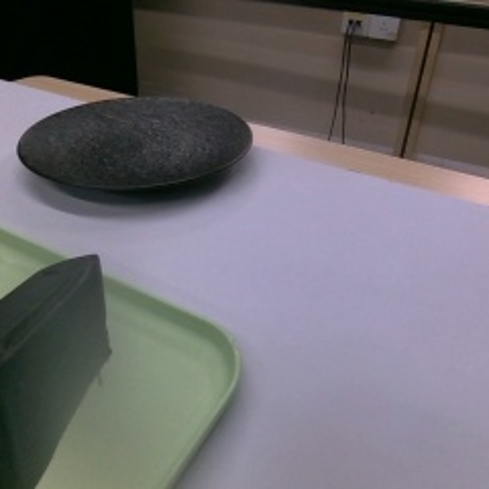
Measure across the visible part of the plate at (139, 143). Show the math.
True size: about 20.4 cm
Edges: (19, 144), (251, 144)
Size in the image = 251 - 19 = 232 px
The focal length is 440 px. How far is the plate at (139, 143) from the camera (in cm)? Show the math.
Depth = focal length * true size / size in the image = 440 * 20.4 / 232 = 38.7 cm
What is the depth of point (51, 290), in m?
0.07
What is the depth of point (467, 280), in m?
0.29
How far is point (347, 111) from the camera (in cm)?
139.7
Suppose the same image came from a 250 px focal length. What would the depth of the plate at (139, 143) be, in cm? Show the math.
Depth = focal length * true size / size in the image = 250 * 20.4 / 232 = 22.0 cm
